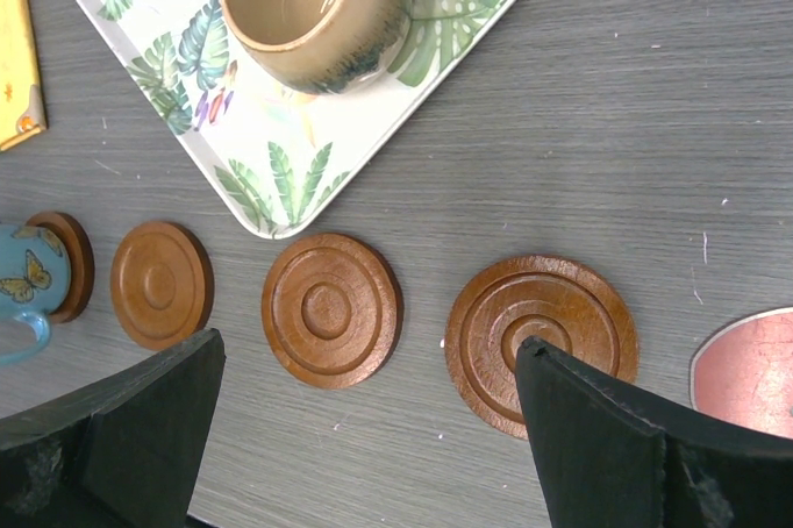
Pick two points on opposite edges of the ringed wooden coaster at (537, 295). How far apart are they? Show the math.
Physical span: about 10.6 cm
Opposite edges: (454, 381), (616, 294)
Apparent span = sqrt((616 - 454)^2 + (381 - 294)^2) = 184 px
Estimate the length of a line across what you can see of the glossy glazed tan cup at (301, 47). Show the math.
Physical span: about 8.8 cm
Opposite edges: (244, 47), (400, 47)
Apparent span = 400 - 244 = 156 px
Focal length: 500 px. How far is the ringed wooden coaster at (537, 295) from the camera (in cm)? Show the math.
Distance from the camera = focal length * physical span / apparent span = 500 * 10.6 / 184 = 28.8 cm
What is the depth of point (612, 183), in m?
0.280
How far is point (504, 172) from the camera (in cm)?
30.5
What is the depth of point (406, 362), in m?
0.339
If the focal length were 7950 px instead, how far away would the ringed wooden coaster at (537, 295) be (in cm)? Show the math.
Distance from the camera = focal length * physical span / apparent span = 7950 * 10.6 / 184 = 458.0 cm
